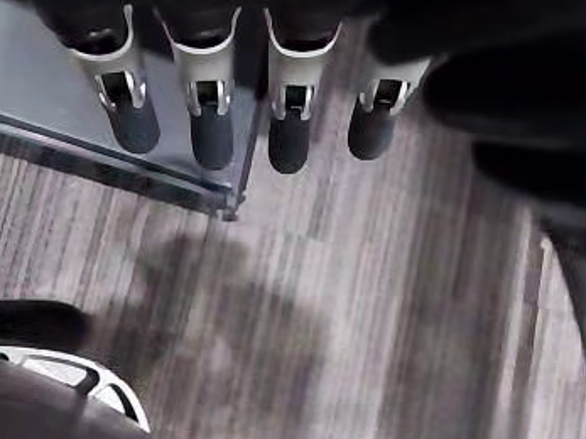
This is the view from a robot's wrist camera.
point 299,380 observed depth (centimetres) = 62.1
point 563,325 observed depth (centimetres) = 78.5
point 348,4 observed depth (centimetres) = 7.7
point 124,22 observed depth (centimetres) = 11.8
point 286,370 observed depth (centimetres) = 61.7
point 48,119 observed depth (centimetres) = 43.6
